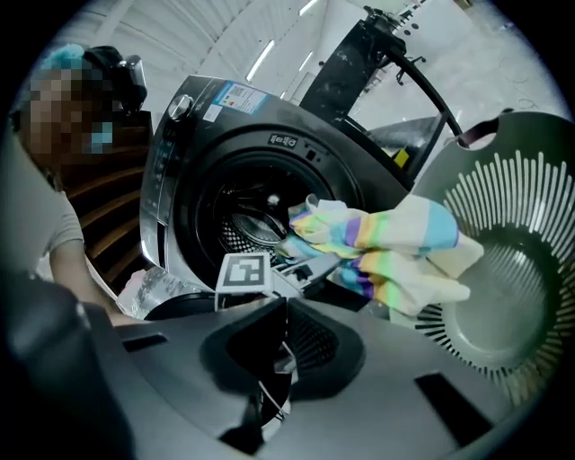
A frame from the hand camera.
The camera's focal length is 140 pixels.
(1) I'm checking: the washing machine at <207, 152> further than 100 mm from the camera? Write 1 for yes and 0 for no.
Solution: 1
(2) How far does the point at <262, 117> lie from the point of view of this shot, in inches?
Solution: 8.6 in
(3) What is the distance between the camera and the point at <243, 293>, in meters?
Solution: 0.140 m
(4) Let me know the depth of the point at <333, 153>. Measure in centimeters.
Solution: 25.9 cm
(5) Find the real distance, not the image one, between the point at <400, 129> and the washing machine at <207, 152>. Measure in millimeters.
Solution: 964 mm
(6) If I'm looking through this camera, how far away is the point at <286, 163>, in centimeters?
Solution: 26.9 cm
